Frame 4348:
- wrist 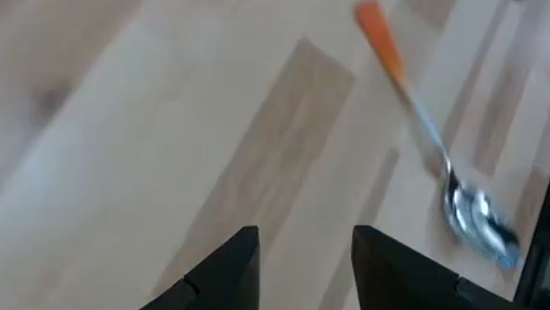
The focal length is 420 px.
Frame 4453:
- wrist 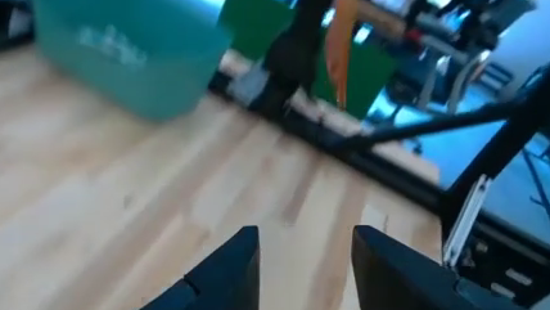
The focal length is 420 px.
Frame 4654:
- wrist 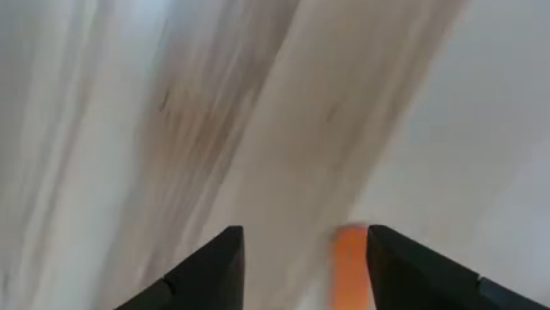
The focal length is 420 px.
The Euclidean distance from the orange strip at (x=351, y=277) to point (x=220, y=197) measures 6cm.
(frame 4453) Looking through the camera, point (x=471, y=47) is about 200cm away.
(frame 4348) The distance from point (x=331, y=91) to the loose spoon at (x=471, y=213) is 13cm.
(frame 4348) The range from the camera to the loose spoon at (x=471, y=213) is 28cm.
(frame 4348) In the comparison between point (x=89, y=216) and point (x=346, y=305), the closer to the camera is point (x=89, y=216).
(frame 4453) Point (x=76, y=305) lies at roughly 36cm from the camera.
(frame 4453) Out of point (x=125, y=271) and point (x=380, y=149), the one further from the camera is point (x=380, y=149).
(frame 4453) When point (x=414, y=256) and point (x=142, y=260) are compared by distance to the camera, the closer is point (x=414, y=256).
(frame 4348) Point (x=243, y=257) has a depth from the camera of 8cm.
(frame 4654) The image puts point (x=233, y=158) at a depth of 14cm.
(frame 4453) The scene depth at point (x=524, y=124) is 62cm.
